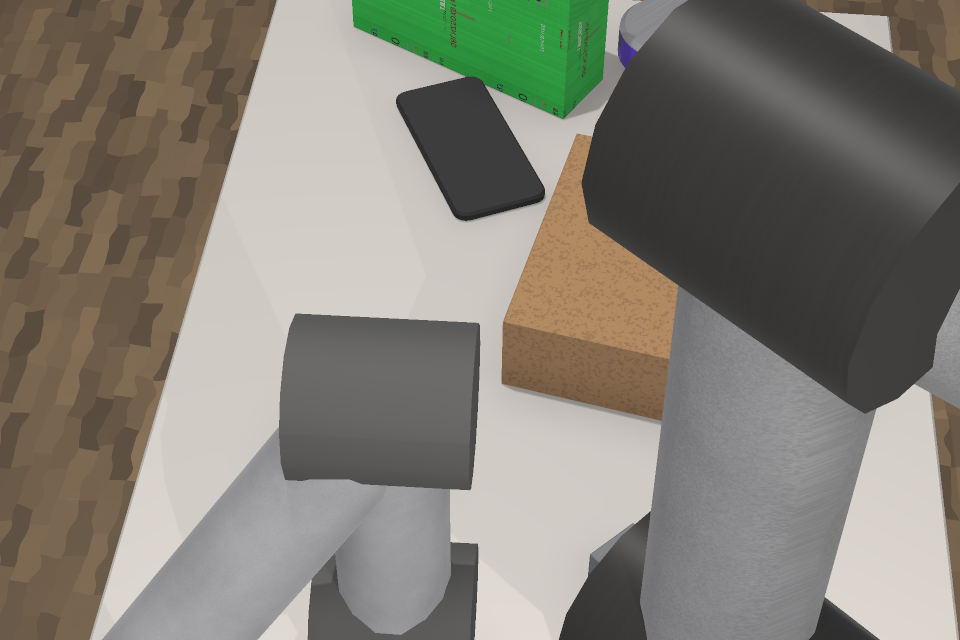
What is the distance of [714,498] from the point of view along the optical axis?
66.9 cm

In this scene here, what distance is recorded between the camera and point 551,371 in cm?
114.6

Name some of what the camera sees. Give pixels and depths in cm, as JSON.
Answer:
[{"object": "phone", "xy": [469, 148], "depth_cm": 132.6}]

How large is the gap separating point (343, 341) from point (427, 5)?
67.3cm

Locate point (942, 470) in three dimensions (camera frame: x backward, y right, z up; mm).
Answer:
(-1995, 557, -181)

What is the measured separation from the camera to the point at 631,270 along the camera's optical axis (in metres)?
1.16

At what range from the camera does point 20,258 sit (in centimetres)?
222.6

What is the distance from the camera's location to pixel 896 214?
0.52 meters

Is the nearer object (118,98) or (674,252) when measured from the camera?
(674,252)

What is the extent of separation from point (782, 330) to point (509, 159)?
0.78m

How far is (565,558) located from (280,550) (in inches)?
12.87

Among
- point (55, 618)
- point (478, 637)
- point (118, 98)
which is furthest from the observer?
point (118, 98)

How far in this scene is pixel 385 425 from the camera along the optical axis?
74.3cm

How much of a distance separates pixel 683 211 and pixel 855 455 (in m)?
0.16

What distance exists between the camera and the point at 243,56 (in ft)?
8.25

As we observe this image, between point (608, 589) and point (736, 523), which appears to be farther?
point (608, 589)

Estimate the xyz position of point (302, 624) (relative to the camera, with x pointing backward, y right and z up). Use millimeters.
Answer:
(-1039, -111, -191)

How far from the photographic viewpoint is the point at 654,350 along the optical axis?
110.5cm
